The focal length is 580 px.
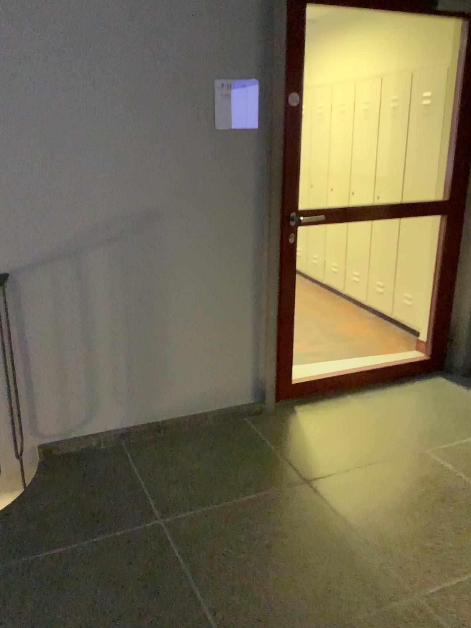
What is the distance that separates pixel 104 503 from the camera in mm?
2432

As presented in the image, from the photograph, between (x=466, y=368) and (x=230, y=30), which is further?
(x=466, y=368)

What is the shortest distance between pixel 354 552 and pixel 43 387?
1.54m

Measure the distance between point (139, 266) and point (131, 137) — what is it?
0.58 m

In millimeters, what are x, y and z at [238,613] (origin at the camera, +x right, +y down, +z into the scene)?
(11, 968, 1879)

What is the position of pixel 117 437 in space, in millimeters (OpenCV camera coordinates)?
(-594, 621, 2927)

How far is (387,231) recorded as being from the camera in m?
4.62

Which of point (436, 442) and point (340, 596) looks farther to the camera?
point (436, 442)

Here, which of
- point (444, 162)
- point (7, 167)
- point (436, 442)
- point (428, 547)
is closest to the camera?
point (428, 547)

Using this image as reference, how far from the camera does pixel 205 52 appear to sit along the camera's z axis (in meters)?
2.57

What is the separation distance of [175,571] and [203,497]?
0.45 meters

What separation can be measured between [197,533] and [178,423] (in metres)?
0.87

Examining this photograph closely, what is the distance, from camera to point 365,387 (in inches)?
138

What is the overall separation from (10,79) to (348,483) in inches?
86.1

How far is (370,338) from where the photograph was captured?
4373 millimetres

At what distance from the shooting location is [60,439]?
9.26ft

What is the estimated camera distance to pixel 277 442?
9.58ft

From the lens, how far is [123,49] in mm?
2422

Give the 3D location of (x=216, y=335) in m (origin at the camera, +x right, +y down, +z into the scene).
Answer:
(-0.10, 0.11, 2.99)

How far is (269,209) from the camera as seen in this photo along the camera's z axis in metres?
2.87

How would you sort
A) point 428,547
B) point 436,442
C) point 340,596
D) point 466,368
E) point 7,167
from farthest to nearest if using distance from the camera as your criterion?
point 466,368
point 436,442
point 7,167
point 428,547
point 340,596

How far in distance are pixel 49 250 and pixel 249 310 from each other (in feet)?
3.46

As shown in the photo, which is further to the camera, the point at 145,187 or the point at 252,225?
the point at 252,225
